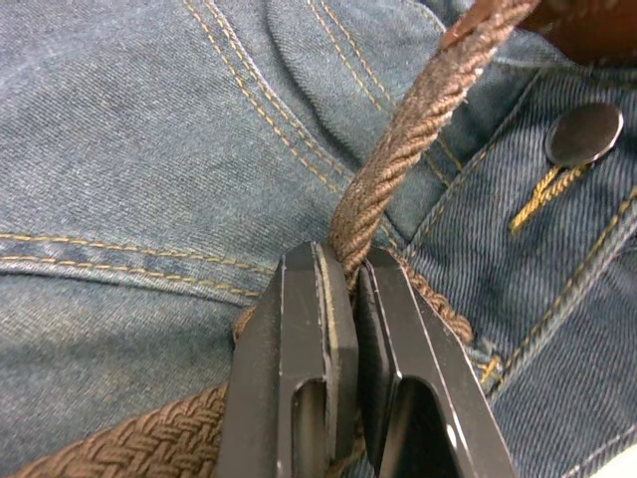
How far away from the viewer does the braided belt @ <418, 119> sit? Use cm. Digits only. 6.7
Less than 7.1 cm between the lens and pixel <179, 153>? no
Tell me: pixel <166, 324> or pixel <387, 227>, which is nearer the camera? pixel <166, 324>
